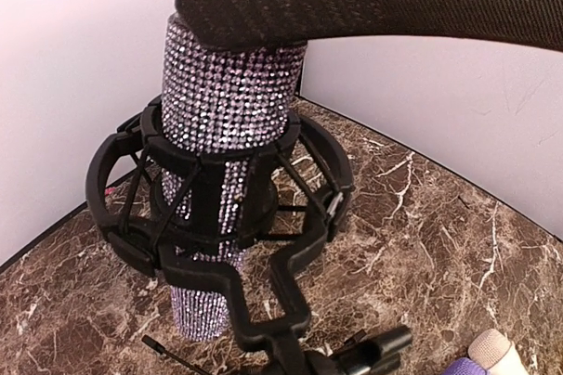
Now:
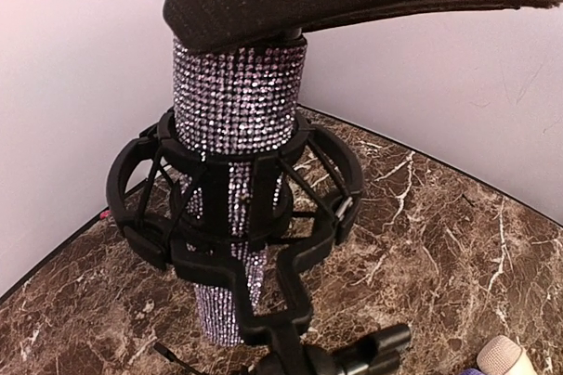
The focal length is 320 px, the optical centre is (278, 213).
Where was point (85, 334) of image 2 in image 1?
[86, 309]
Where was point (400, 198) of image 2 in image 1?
[400, 194]
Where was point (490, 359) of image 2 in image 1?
[482, 350]
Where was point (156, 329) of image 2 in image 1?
[159, 307]
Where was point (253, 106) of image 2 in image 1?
moved
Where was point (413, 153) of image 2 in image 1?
[413, 153]
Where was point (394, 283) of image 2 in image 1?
[392, 274]
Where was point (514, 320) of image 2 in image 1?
[503, 317]
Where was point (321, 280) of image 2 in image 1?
[323, 267]
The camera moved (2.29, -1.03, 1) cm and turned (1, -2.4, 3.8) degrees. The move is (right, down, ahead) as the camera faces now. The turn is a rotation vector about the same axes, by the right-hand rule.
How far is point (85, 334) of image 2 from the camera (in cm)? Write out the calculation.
Same point in image 1: (86, 309)
Lens distortion: too large to triangulate
Depth by eye ≈ 29.2 cm
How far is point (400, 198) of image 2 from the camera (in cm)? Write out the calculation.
Same point in image 1: (400, 194)
Lens distortion: too large to triangulate
Depth by eye ≈ 42.9 cm
